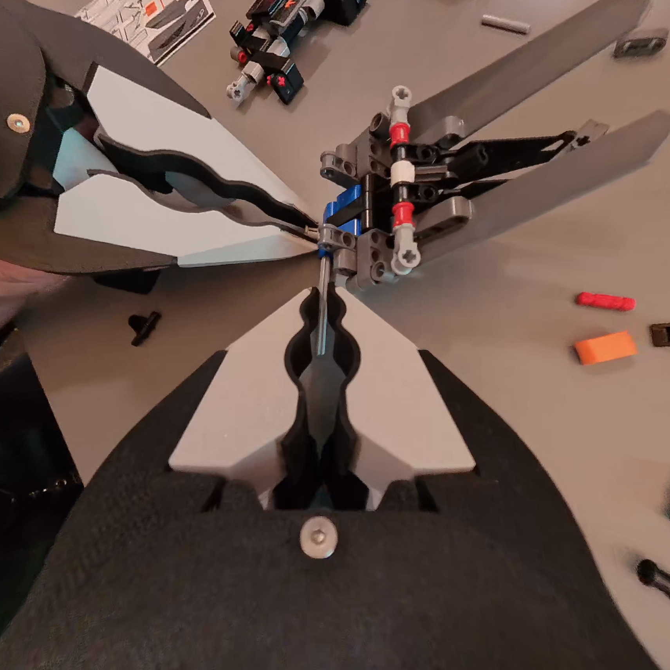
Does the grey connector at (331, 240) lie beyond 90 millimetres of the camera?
Yes
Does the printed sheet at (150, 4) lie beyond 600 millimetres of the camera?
No
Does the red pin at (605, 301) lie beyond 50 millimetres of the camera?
Yes
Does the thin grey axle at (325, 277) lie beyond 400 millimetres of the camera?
No
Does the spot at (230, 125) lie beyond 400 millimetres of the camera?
No
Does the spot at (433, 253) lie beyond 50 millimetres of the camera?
Yes
